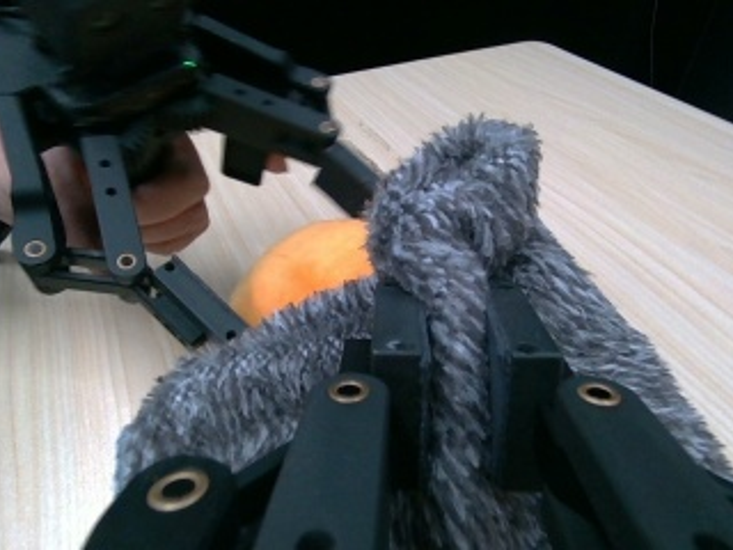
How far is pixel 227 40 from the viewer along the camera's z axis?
0.621 feet

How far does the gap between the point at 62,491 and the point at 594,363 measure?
217mm

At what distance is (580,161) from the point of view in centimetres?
40.5

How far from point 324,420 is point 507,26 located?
3.551 ft

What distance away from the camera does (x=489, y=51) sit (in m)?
0.606

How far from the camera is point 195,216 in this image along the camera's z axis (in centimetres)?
23.3

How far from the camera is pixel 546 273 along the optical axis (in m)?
0.098

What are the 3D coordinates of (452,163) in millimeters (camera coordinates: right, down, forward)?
(18, -23, 101)

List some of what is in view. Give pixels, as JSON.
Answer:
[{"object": "ball", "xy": [310, 269]}]

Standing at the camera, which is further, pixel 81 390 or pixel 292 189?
pixel 292 189

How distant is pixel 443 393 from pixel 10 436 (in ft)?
0.767

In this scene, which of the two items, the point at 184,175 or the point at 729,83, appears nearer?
the point at 184,175

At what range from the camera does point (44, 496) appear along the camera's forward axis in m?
0.209

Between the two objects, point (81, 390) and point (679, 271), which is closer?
point (81, 390)

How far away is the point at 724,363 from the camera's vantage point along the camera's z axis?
0.246 metres

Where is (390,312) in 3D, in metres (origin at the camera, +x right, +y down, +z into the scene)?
(0.004, 0.006, 0.084)

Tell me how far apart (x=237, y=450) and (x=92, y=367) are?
0.679 ft

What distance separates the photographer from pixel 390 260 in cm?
9.1
